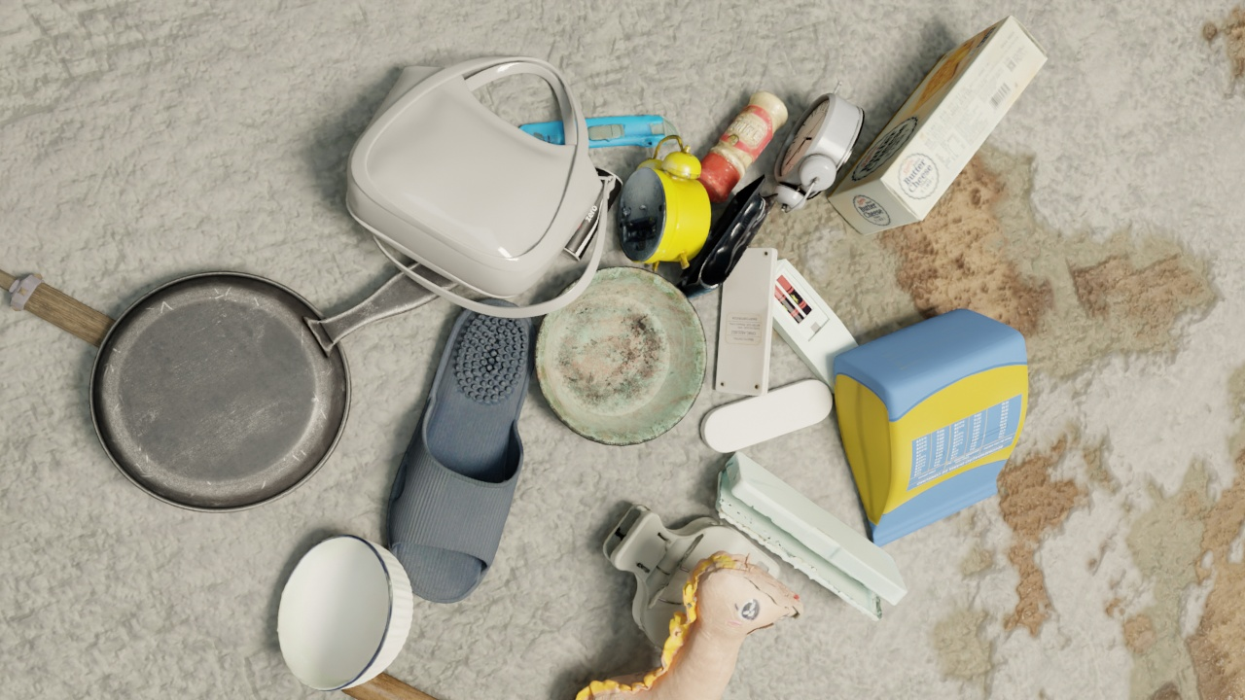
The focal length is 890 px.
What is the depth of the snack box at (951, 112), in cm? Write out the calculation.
Endpoints: (1022, 27), (857, 231)
Physical size: about 24.8 cm
Size in pixels = sqrt((1022 - 857)^2 + (231 - 27)^2) = 262 px
Distance from the camera = focal length * physical size / size in pixels = 890 * 24.8 / 262 = 84.2 cm
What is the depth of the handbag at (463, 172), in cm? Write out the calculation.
Endpoints: (346, 182), (616, 182)
Physical size: about 22.3 cm
Size in pixels = 616 - 346 = 270 px
Distance from the camera = focal length * physical size / size in pixels = 890 * 22.3 / 270 = 73.5 cm
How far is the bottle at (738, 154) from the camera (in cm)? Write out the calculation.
Endpoints: (777, 96), (706, 191)
Physical size: about 10.9 cm
Size in pixels = sqrt((777 - 706)^2 + (191 - 96)^2) = 119 px
Distance from the camera = focal length * physical size / size in pixels = 890 * 10.9 / 119 = 81.5 cm
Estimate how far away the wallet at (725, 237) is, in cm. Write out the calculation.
Endpoints: (767, 177), (688, 297)
Physical size: about 12.8 cm
Size in pixels = sqrt((767 - 688)^2 + (297 - 177)^2) = 144 px
Distance from the camera = focal length * physical size / size in pixels = 890 * 12.8 / 144 = 79.1 cm
